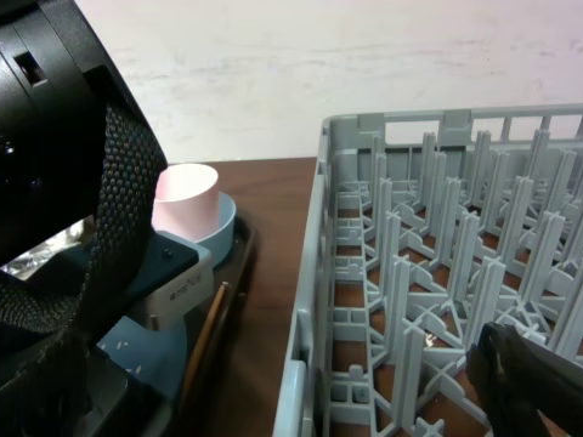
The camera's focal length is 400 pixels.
the light blue bowl at [219, 242] approach depth from the jaw tips	258 millimetres
forward distance from the gripper tips along the gripper's axis to the pink cup at [186, 206]	245 millimetres
side shift to align with the light blue bowl at [219, 242]	left: 53 millimetres
